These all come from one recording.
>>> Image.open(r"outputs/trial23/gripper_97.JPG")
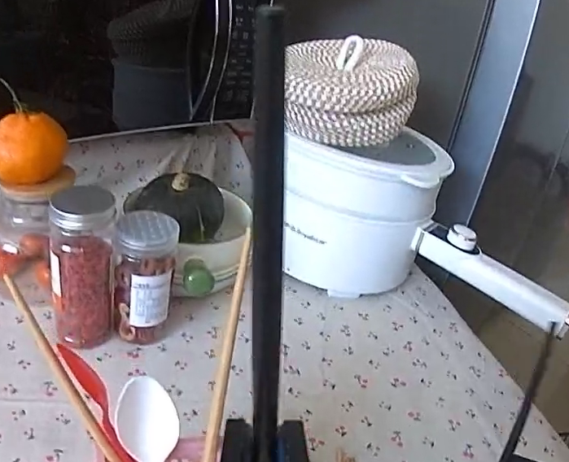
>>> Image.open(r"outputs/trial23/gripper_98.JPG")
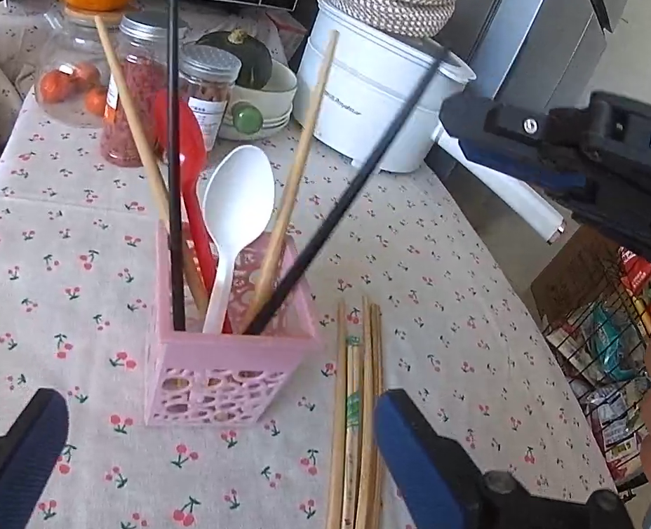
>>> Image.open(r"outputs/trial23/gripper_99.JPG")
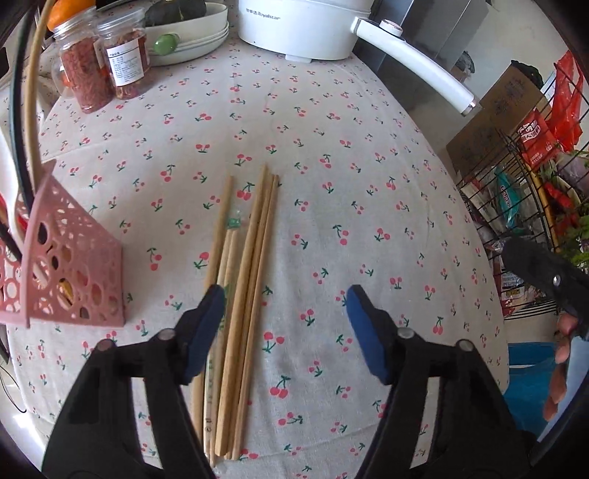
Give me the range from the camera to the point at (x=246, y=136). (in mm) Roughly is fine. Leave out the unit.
208

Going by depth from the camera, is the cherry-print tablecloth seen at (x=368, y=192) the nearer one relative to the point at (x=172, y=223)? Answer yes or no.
No

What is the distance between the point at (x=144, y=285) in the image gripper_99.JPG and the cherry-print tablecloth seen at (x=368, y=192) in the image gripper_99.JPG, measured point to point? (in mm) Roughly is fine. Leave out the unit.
211

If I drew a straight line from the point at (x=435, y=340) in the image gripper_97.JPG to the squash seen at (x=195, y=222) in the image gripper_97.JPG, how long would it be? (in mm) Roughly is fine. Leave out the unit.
312

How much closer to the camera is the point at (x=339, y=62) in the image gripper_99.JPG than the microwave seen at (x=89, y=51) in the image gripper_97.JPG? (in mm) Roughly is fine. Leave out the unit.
231

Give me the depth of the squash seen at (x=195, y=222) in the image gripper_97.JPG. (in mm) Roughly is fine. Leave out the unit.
528

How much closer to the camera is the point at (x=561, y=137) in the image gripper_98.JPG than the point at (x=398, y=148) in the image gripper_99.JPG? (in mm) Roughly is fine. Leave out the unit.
120

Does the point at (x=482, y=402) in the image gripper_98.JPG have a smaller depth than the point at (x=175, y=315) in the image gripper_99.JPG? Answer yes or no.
No

